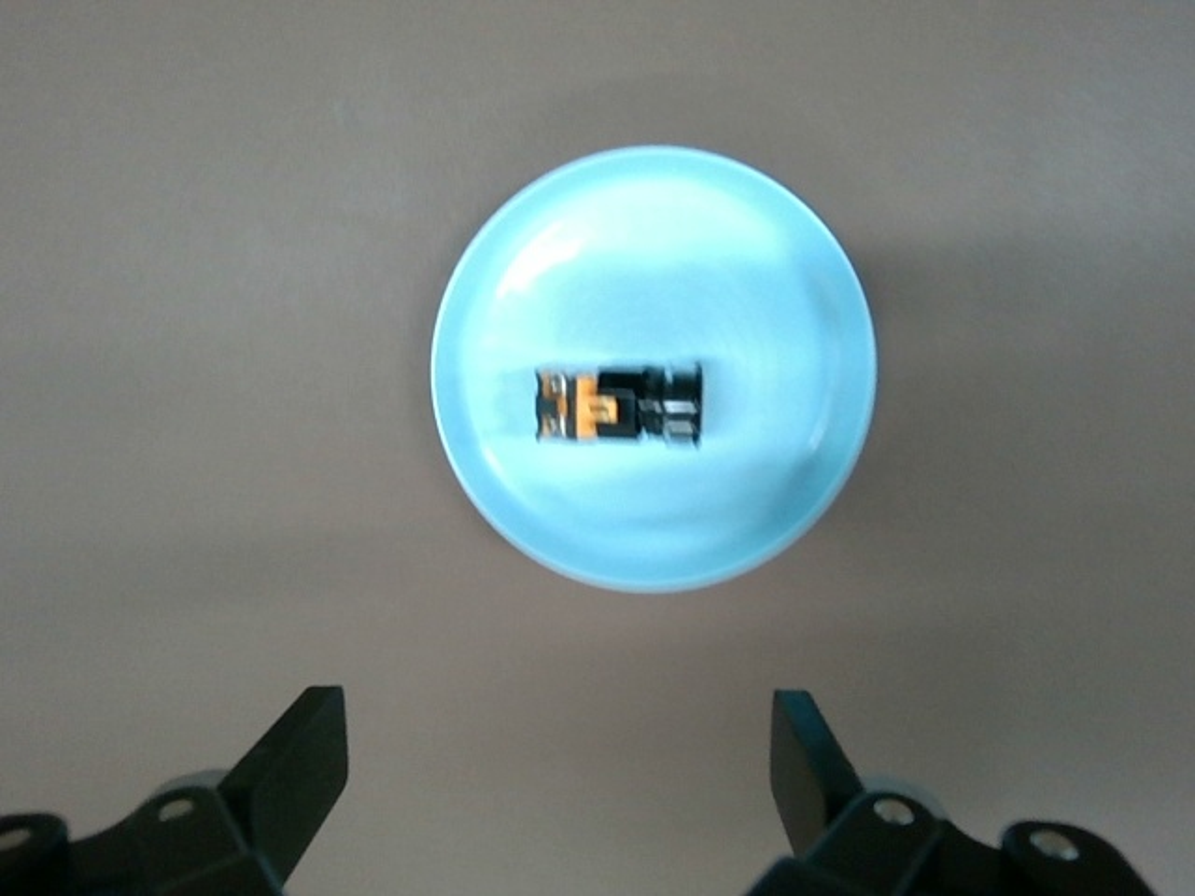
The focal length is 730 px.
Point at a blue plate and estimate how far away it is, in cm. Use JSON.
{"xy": [645, 252], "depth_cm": 30.3}
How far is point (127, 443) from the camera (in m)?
0.334
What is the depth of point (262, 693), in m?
0.364
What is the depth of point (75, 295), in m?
0.318
